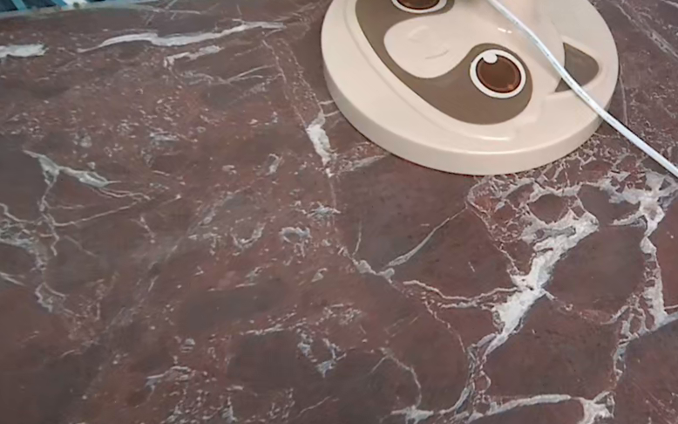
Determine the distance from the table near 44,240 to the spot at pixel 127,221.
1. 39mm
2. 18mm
1. 39mm
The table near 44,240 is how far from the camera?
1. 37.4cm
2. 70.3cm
1. 37.4cm
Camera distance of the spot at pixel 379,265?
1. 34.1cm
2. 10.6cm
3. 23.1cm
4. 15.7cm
1. 34.1cm
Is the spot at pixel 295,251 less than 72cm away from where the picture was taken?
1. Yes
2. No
1. Yes
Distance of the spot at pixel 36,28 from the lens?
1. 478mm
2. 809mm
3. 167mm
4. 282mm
1. 478mm
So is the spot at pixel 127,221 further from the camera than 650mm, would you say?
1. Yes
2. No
2. No
